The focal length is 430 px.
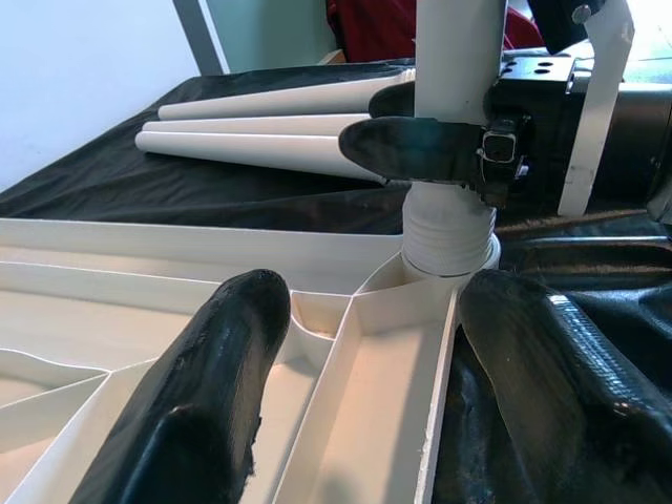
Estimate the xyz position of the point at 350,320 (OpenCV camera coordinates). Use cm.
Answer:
(0.5, 3.6, 21.5)

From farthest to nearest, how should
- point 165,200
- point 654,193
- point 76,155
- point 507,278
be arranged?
point 76,155, point 165,200, point 654,193, point 507,278

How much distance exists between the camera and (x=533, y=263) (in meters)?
0.25

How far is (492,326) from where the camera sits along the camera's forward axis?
8.6 centimetres

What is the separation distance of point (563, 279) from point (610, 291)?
0.075 feet

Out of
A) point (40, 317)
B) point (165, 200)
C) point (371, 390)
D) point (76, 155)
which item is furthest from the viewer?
point (76, 155)

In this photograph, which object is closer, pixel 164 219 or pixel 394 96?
pixel 394 96

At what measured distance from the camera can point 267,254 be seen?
288mm

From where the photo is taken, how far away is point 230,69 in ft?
2.83

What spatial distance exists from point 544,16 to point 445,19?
38mm

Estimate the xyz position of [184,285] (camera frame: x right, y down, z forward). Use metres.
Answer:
(-0.092, 0.022, 0.256)

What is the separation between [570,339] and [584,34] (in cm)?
12.0

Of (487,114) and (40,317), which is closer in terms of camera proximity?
(487,114)

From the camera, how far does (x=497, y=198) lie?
0.561 ft

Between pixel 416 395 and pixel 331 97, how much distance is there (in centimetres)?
35.3

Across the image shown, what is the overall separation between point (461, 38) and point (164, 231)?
24.3cm

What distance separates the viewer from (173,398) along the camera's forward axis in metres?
0.06

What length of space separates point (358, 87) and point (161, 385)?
43.6 centimetres

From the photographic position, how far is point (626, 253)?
0.785 ft

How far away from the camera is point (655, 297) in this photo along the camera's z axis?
0.704ft

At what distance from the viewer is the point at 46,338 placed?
27.2 centimetres

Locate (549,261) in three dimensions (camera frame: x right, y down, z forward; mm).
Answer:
(121, 8, 248)

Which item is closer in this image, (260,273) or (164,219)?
(260,273)
